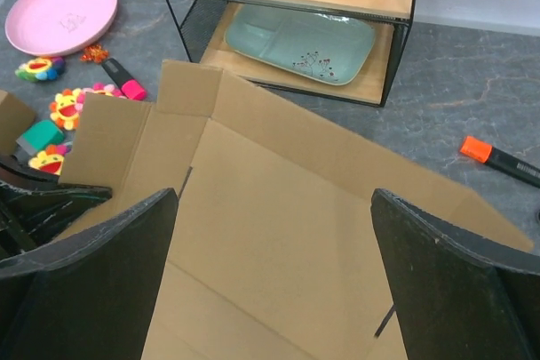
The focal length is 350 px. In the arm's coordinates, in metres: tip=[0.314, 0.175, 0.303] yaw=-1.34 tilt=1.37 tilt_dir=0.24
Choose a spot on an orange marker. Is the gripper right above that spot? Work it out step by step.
Orange marker: pixel (503, 162)
Going straight down, the gripper lands at: (290, 276)
Gap right in the picture ≈ 0.273 m
Gap up in the picture ≈ 0.139 m
Picture right, in the arm's axes = (cos(yaw), sin(yaw)) = (cos(-1.34), sin(-1.34)) = (0.229, -0.973)
Picture up, in the arm's axes = (-sin(yaw), cos(yaw)) = (0.973, 0.229)
Move = gap right × picture right + gap up × picture up = 0.273 × (0.229, -0.973) + 0.139 × (0.973, 0.229) = (0.198, -0.234) m
New position = tip + move = (0.314, 0.175) + (0.198, -0.234) = (0.512, -0.059) m
Distance to move = √(0.198² + (-0.234)²) = 0.307 m
Lined up (within 0.02 m)? 0.307 ≥ 0.02, so no
